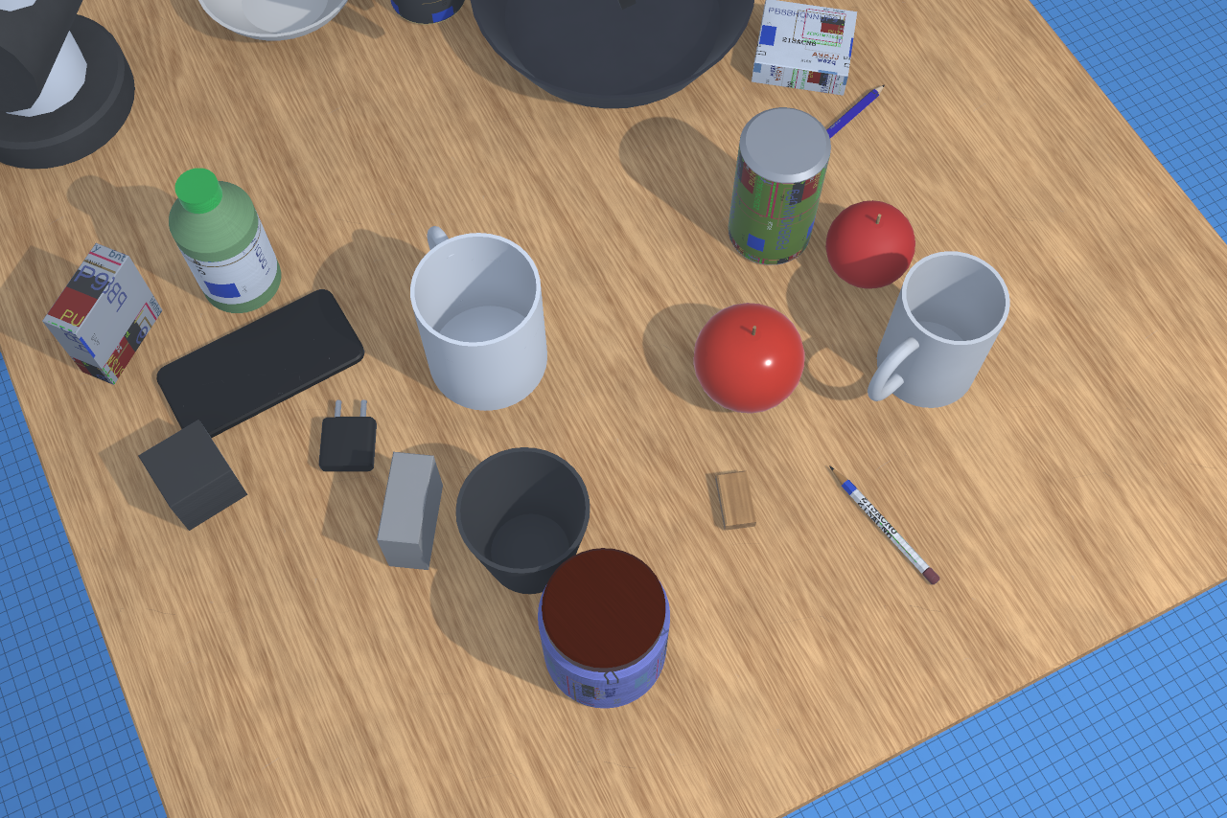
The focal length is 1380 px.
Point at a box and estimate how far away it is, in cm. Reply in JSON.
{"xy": [410, 511], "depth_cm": 94.3}
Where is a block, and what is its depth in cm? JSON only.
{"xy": [735, 500], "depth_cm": 99.5}
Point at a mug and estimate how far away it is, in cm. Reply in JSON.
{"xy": [480, 308], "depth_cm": 107.1}
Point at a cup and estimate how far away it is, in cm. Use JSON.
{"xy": [522, 515], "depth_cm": 99.9}
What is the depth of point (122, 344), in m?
1.037
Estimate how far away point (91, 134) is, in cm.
111.8
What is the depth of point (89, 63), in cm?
113.3
